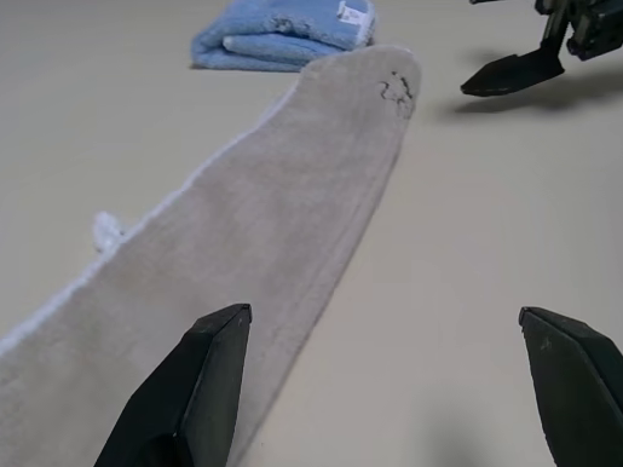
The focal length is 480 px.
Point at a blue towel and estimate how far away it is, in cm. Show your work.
Position in the image: (267, 32)
Opposite edges: (205, 29), (373, 29)
Apparent span = 373 − 205 = 168 px
True span ≈ 17.0 cm
Distance from the camera = focal length × true span / apparent span = 480 × 17.0 / 168 = 48.6 cm
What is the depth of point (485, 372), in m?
0.198
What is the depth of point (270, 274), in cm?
23.2
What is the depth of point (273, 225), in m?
0.257
